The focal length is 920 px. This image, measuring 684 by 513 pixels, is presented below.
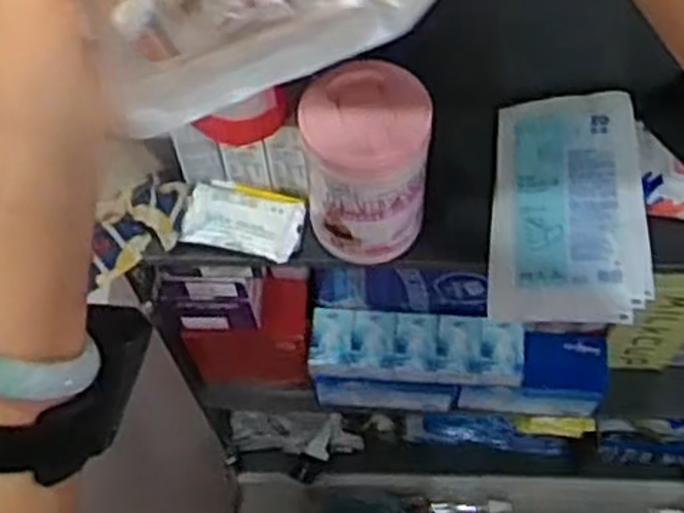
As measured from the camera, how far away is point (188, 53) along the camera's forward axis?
329mm

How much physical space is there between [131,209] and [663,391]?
0.856 meters

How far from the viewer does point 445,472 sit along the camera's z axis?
1.619 metres

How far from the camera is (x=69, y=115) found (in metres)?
0.321

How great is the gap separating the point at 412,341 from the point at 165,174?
1.375 ft

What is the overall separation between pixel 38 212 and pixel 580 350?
96.4 centimetres

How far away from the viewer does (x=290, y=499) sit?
1.681 m

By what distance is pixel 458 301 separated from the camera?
3.639 feet

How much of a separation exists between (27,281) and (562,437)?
1.367 m

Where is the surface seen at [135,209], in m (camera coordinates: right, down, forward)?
(-0.186, -0.042, 0.831)

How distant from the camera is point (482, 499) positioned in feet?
5.341

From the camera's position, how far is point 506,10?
40.35 inches

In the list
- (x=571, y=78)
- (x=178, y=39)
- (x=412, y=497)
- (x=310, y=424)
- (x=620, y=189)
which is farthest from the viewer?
(x=412, y=497)

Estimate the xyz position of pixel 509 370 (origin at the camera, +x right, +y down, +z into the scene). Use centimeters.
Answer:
(20.7, 14.1, 112.7)

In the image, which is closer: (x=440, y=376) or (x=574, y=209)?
(x=574, y=209)

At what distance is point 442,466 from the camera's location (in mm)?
1614

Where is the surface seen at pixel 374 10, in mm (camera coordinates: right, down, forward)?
(12, -86, 320)

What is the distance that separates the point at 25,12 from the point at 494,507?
1501mm

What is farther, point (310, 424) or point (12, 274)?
point (310, 424)

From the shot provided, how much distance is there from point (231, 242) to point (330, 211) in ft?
0.344

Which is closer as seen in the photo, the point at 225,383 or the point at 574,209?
the point at 574,209

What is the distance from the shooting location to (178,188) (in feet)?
2.770

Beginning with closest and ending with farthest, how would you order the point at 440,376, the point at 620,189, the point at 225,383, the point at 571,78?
the point at 620,189, the point at 571,78, the point at 440,376, the point at 225,383
